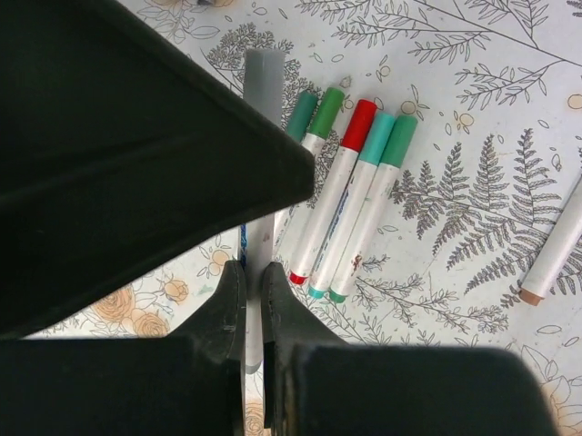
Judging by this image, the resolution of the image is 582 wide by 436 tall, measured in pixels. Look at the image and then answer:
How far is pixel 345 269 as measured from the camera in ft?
0.82

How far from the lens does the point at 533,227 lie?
0.24 m

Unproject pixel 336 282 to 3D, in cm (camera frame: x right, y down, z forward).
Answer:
(2.8, 4.1, 25.2)

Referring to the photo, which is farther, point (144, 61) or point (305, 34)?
point (305, 34)

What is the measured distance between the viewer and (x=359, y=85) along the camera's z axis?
24.8cm

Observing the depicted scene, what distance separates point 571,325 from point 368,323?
0.12 metres

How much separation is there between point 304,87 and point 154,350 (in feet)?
0.79

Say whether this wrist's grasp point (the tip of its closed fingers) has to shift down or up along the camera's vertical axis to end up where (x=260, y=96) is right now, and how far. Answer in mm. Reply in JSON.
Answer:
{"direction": "up", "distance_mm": 57}

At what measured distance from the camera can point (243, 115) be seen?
0.08 meters

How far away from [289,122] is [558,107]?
15.2 centimetres

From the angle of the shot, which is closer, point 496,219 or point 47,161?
point 47,161

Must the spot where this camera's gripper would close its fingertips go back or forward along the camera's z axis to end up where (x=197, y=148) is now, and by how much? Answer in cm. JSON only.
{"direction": "back", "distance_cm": 7.0}

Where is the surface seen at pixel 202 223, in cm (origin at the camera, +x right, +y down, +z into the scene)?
(-2.0, 0.1, 8.7)

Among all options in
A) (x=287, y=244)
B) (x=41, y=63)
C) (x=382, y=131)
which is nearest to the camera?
(x=41, y=63)

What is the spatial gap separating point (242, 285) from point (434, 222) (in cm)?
17.0

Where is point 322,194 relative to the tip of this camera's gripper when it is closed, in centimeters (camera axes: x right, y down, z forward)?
(3.2, -3.5, 10.4)

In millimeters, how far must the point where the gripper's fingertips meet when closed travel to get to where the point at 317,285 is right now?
111

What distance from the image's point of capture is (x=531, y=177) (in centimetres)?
23.8

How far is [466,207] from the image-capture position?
0.24 metres

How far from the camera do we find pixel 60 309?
0.220 feet

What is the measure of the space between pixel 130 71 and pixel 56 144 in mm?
18

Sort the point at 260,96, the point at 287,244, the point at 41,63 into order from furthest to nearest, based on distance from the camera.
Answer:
1. the point at 287,244
2. the point at 260,96
3. the point at 41,63

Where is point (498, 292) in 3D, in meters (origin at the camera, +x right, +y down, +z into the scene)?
(0.125, 0.045, 0.246)

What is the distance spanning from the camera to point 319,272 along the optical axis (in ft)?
0.83

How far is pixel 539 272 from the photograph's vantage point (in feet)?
0.77

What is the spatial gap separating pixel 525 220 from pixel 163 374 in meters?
0.26
